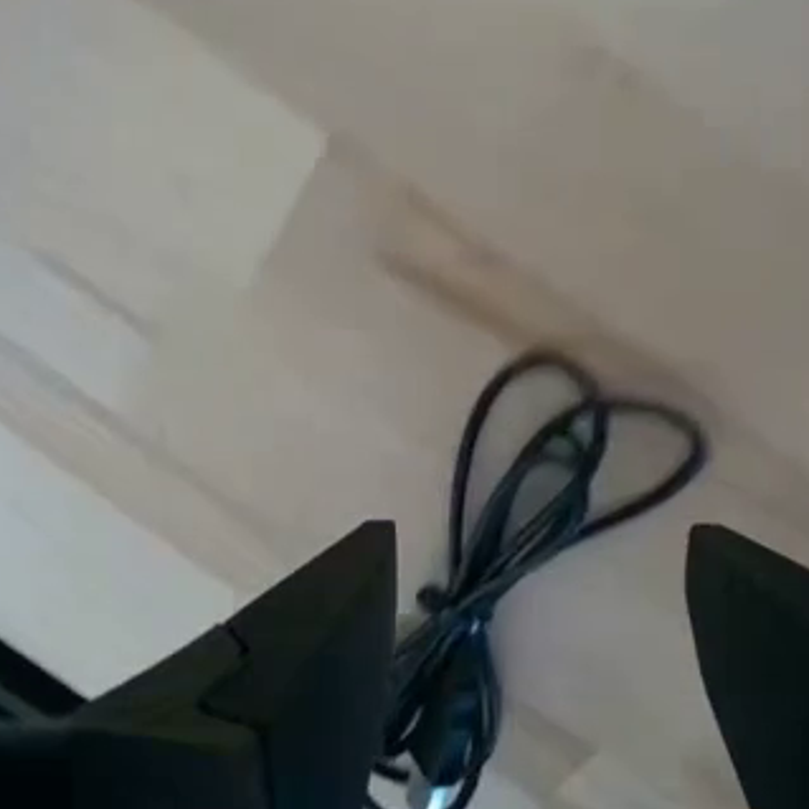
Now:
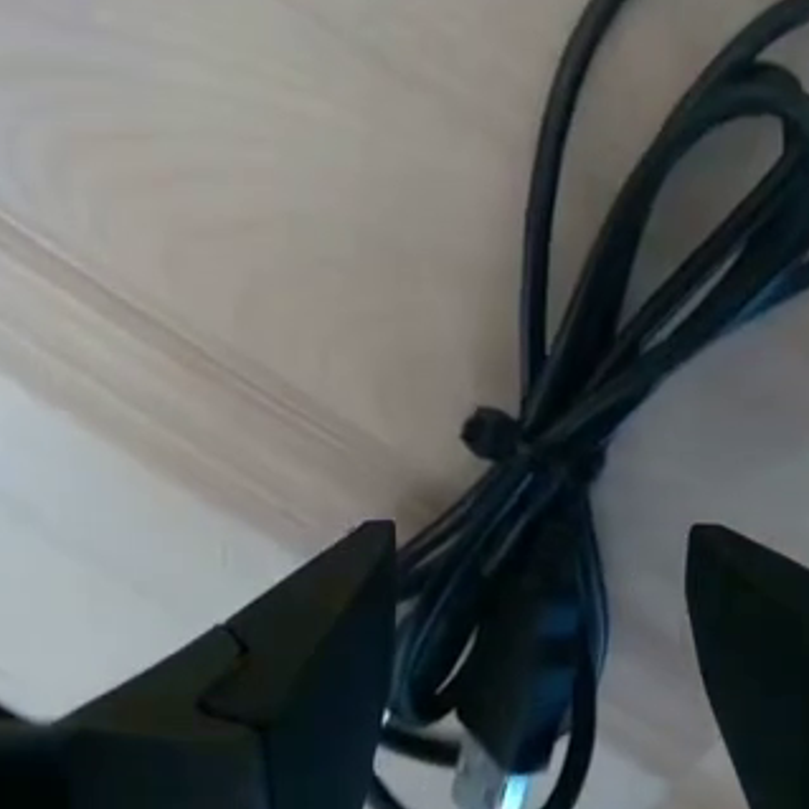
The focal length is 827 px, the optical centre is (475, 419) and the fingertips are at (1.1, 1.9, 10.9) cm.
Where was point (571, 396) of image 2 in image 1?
[475, 582]
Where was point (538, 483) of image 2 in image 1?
[453, 628]
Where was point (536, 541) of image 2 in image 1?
[454, 657]
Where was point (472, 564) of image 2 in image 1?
[420, 668]
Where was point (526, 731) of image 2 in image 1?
[443, 763]
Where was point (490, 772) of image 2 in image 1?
[425, 784]
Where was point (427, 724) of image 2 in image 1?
[392, 758]
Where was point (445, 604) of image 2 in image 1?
[403, 689]
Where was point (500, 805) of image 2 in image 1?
[430, 803]
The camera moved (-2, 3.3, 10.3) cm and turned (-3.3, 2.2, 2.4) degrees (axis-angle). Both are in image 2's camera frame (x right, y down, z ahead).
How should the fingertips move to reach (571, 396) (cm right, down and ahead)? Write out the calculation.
Match in image 1: (475, 582)
Lens distortion: small
Without the rotation = (475, 582) rotated by (3.3, -2.2, -2.4) degrees = (449, 534)
Parallax in y = 534 - 396 = 138 px
Pixels from centre = 534 - 419 = 115 px
Depth = (focal length · move down - pixels from centre · move ahead) / parallax = (827 · 3.3 - 115 · 10.3) / 138 = (2729.1 - 1184.5) / 138 = 1544.6 / 138 = 11.2 cm
Right of the camera = (x - centre x) · depth / focal length = (571 - 475) · 11.2 / 827 = 1.3 cm
Down from the camera = (y - centre y) · depth / focal length = (396 - 419) · 11.2 / 827 = -0.3 cm
Offset = (right, down, depth) - fingertips = (1.3, -0.3, 11.2) - (1.1, 1.9, 10.9) = (0.2, -2.2, 0.3) cm
Between the fingers? no
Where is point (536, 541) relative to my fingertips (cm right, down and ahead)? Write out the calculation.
Match in image 1: (454, 657)
Lens distortion: small
Without the rotation = (454, 657) rotated by (3.3, -2.2, -2.4) degrees = (432, 608)
Parallax in x = 432 - 536 = -104 px
Pixels from centre = 432 - 475 = -43 px
Depth = (focal length · move right - pixels from centre · move ahead) / parallax = (827 · (-2) - (-43) · 10.3) / (-104) = (-1654 - (-442.9)) / (-104) = -1211.1 / (-104) = 11.6 cm
Right of the camera = (x - centre x) · depth / focal length = (536 - 475) · 11.6 / 827 = 0.9 cm
Down from the camera = (y - centre y) · depth / focal length = (541 - 419) · 11.6 / 827 = 1.7 cm
Offset = (right, down, depth) - fingertips = (0.9, 1.7, 11.6) - (1.1, 1.9, 10.9) = (-0.2, -0.2, 0.7) cm
Between the fingers? maybe
